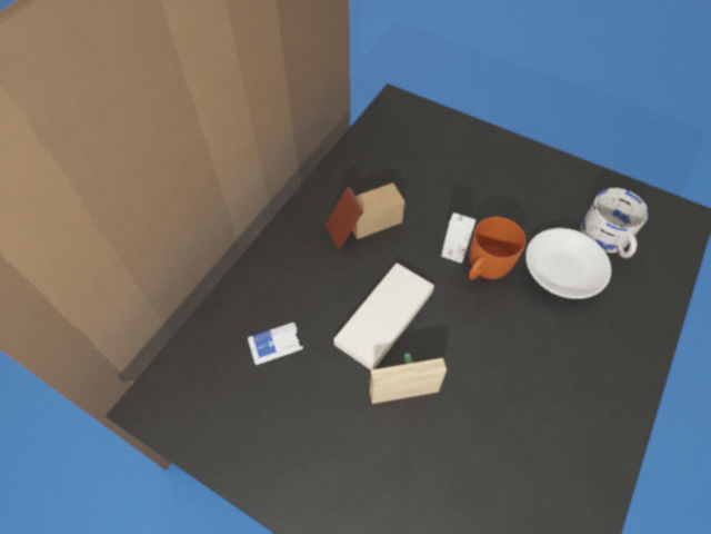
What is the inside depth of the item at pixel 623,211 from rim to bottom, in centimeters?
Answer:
7.8 centimetres
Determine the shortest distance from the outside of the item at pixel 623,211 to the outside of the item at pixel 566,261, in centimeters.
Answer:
1.3 centimetres
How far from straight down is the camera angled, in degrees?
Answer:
32°
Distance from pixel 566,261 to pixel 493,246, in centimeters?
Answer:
14.0 centimetres
